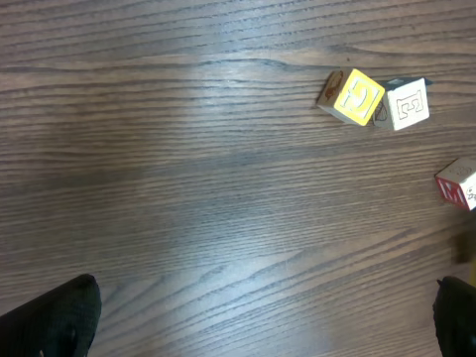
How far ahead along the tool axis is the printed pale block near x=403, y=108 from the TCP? ~16.0 cm
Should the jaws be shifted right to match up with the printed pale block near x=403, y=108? Yes
